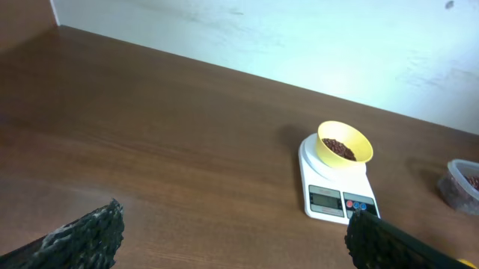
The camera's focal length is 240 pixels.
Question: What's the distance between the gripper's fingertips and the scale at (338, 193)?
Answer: 17.3 in.

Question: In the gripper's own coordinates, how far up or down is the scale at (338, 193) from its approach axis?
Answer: Down: 9.6 in.

